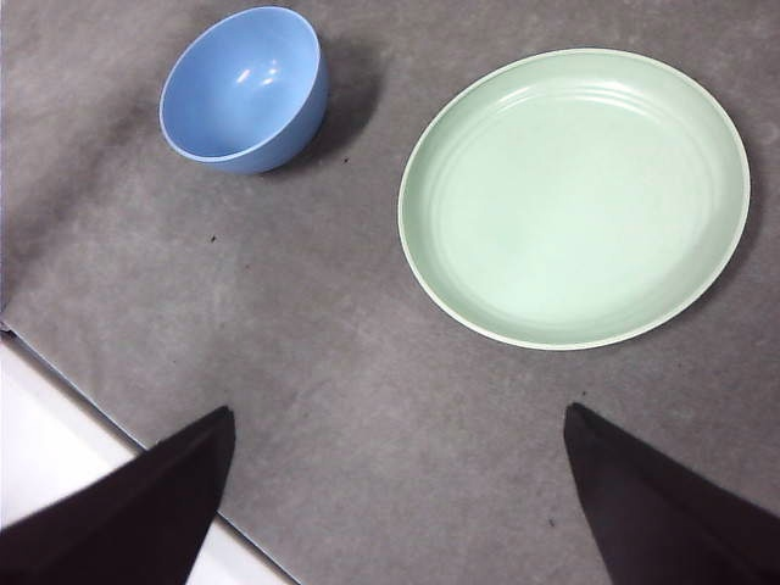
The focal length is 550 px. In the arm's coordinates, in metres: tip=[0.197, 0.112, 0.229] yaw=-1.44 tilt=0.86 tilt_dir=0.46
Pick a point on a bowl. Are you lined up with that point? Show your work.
Bowl: pixel (245, 89)
Going straight down, the gripper lands at: (532, 495)
Error right in the picture ≈ -0.203 m
Error up in the picture ≈ 0.320 m
Picture right, in the arm's axes = (cos(yaw), sin(yaw)) = (cos(-1.44), sin(-1.44)) = (0.130, -0.991)
Picture up, in the arm's axes = (-sin(yaw), cos(yaw)) = (0.991, 0.130)
Move = error right × picture right + error up × picture up = -0.203 × (0.130, -0.991) + 0.320 × (0.991, 0.130) = (0.291, 0.243) m
New position = tip + move = (0.197, 0.112) + (0.291, 0.243) = (0.488, 0.355) m
Distance to move = √(0.291² + 0.243²) = 0.379 m
Lined up (within 0.02 m)? 0.379 ≥ 0.02, so no
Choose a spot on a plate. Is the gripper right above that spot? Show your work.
Plate: pixel (573, 196)
Going straight down, the gripper lands at: (532, 495)
Error right in the picture ≈ 0.042 m
Error up in the picture ≈ 0.176 m
Picture right, in the arm's axes = (cos(yaw), sin(yaw)) = (cos(-1.44), sin(-1.44)) = (0.130, -0.991)
Picture up, in the arm's axes = (-sin(yaw), cos(yaw)) = (0.991, 0.130)
Move = error right × picture right + error up × picture up = 0.042 × (0.130, -0.991) + 0.176 × (0.991, 0.130) = (0.180, -0.019) m
New position = tip + move = (0.197, 0.112) + (0.180, -0.019) = (0.377, 0.093) m
Distance to move = √(0.180² + (-0.019)²) = 0.181 m
Lined up (within 0.02 m)? 0.181 ≥ 0.02, so no
